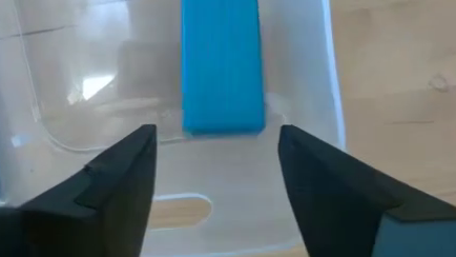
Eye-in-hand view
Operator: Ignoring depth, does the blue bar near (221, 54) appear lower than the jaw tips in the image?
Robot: no
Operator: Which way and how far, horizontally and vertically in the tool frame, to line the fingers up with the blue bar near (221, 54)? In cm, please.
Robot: right: 0.1 centimeters, up: 2.0 centimeters
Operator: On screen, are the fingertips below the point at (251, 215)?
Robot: no
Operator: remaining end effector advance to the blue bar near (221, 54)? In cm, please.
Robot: approximately 3.3 centimeters
